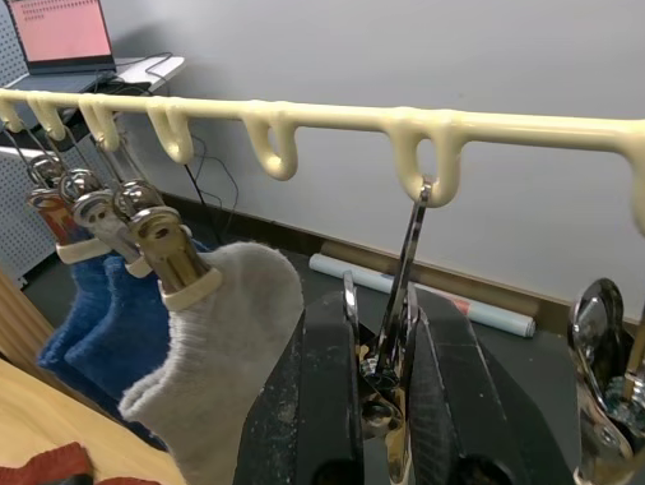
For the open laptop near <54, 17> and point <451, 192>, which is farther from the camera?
open laptop near <54, 17>

